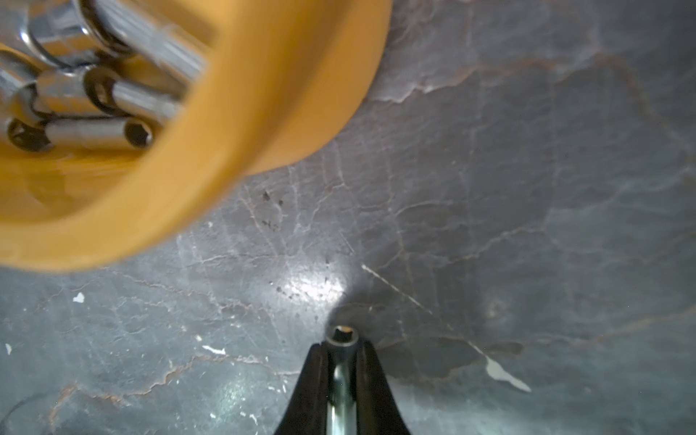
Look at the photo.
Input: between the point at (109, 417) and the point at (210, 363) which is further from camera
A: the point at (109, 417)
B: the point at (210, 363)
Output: A: the point at (109, 417)
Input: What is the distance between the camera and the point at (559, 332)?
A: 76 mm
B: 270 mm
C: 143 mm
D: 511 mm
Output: A: 76 mm
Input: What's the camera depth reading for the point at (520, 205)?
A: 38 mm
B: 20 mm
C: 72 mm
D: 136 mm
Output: C: 72 mm
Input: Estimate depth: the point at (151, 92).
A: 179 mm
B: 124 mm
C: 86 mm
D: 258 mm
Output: C: 86 mm
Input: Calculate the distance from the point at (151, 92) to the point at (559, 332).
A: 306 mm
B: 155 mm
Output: B: 155 mm
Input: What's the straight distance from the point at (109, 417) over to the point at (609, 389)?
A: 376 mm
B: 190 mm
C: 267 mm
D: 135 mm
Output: C: 267 mm
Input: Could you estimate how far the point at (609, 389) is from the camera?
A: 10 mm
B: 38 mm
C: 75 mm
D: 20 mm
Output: C: 75 mm
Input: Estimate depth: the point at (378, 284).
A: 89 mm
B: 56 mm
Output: A: 89 mm
